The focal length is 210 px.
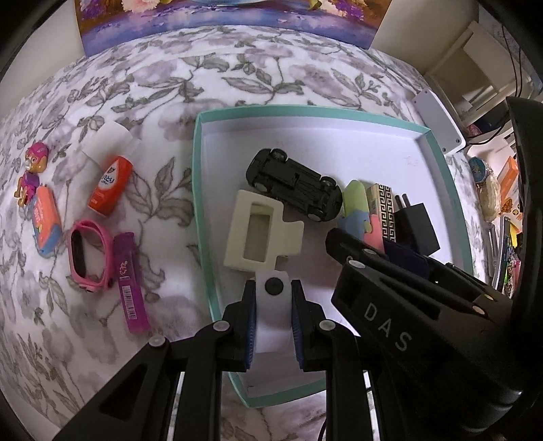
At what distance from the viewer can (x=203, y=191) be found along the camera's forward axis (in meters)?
0.151

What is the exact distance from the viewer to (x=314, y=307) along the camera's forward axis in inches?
3.59

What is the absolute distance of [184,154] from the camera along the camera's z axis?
164 millimetres

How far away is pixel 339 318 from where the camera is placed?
0.155 m

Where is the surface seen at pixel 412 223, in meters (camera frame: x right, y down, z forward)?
(0.126, -0.009, 0.154)

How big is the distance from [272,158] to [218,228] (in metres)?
0.066

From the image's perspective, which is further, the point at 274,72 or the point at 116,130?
the point at 274,72

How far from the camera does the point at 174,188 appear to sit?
15.7 cm

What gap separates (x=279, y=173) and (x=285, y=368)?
0.152m

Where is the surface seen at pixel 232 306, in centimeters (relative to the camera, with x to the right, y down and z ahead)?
(-1.8, 3.4, 9.2)

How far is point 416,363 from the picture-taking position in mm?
36

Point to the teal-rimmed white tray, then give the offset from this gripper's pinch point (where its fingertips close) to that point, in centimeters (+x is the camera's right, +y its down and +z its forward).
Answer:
(200, 190), offset (-4.9, -6.5, 1.0)

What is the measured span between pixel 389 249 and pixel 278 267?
8.7cm

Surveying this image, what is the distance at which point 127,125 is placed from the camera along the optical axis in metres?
0.159

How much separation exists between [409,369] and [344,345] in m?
0.028

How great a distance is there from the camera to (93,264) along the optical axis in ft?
0.433

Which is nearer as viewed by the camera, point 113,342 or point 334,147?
point 113,342

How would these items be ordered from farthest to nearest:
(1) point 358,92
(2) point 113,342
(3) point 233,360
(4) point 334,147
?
(1) point 358,92 > (4) point 334,147 > (2) point 113,342 > (3) point 233,360
